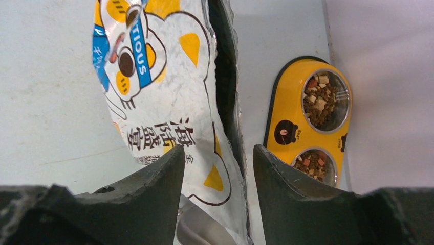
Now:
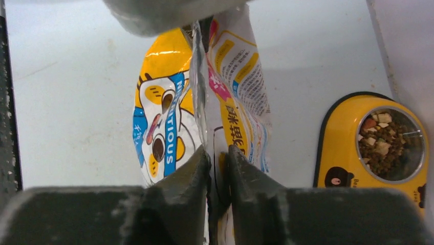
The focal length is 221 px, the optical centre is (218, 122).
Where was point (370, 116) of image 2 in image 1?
[313, 77]
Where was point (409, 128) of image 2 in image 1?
[340, 89]
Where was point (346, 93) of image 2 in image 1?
[295, 56]
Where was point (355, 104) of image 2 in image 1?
[302, 66]
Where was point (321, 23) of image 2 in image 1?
out of view
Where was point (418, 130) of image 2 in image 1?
[346, 90]
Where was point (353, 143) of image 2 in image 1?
[299, 100]
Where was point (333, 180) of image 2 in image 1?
[281, 131]
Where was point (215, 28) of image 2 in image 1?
out of view
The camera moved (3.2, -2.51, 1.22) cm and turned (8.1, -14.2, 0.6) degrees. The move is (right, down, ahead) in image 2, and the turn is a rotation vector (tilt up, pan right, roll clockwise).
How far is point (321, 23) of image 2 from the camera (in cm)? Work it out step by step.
Same point in image 1: out of view, so can't triangulate
Depth by eye ≈ 45.5 cm
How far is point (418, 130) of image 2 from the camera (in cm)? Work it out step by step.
Same point in image 1: (346, 90)
Lens distortion: small
Corrected for the turn = (346, 90) rotated by (-8.1, 14.2, -0.6) degrees = (431, 116)
Shift in y = 116 - 130 = -14 px
Pixels from centre = 116 - 122 = -6 px
Depth = (focal length · move down - pixels from centre · move ahead) / shift = (221 · (-2.51) - (-6) · 1.22) / (-14) = (-554.71 - (-7.32)) / (-14) = -547.39 / (-14) = 39.1 cm
